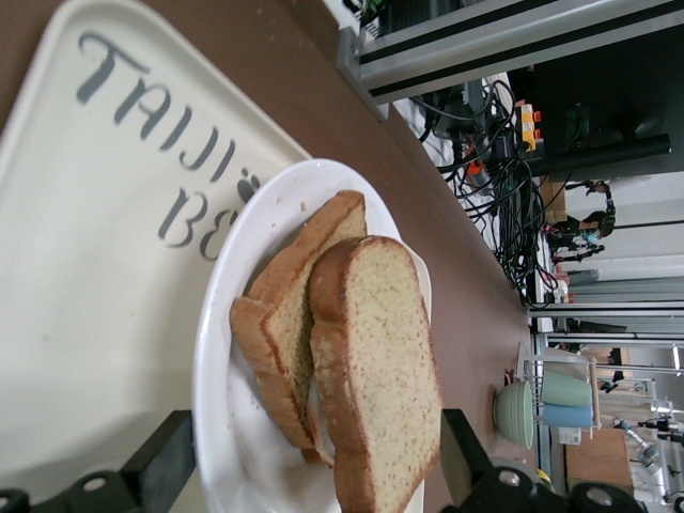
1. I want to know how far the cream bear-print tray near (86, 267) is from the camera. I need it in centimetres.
14.4 centimetres
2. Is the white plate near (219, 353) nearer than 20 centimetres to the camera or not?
Yes
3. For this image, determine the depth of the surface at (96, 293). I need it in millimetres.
146 millimetres
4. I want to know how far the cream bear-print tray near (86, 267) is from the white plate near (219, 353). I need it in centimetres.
5.6 centimetres
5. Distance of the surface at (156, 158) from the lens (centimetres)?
17.2 centimetres
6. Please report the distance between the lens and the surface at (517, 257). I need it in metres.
1.125 metres
